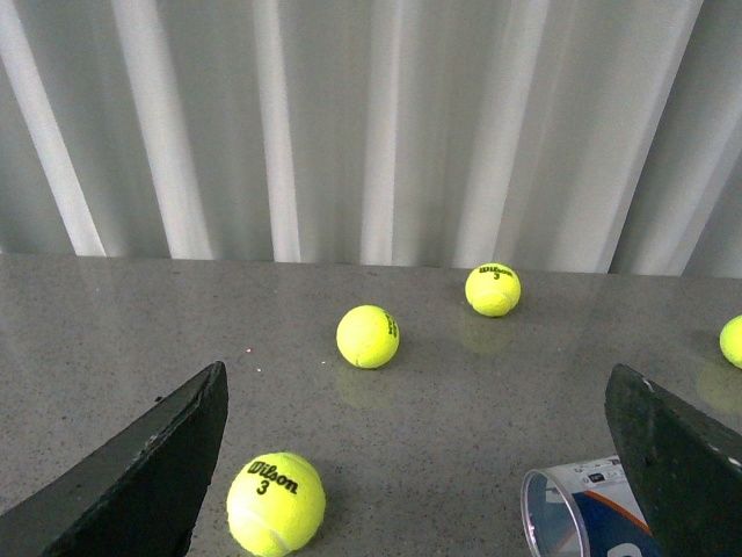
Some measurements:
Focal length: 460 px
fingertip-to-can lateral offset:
11 cm right
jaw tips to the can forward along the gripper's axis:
9 cm
